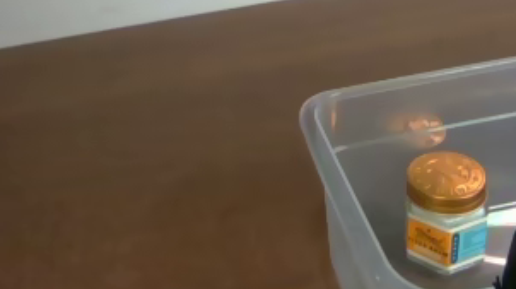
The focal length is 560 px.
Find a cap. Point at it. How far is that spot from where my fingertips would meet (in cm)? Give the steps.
Where the fingertips would meet: pixel (235, 263), depth ≈ 9.5 cm
Cap: pixel (446, 175), depth ≈ 28.2 cm
Forward = object depth - fingertip depth = 28.2 - 9.5 = 18.7 cm
Right of the fingertips ≈ 10.6 cm
Down from the fingertips ≈ 2.2 cm
Straight-line distance = √(forward² + right² + down²) = √(18.7² + 10.6² + 2.2²) = 21.6 cm
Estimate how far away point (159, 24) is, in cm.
62.6
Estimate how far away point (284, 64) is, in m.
0.52
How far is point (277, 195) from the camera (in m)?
0.36
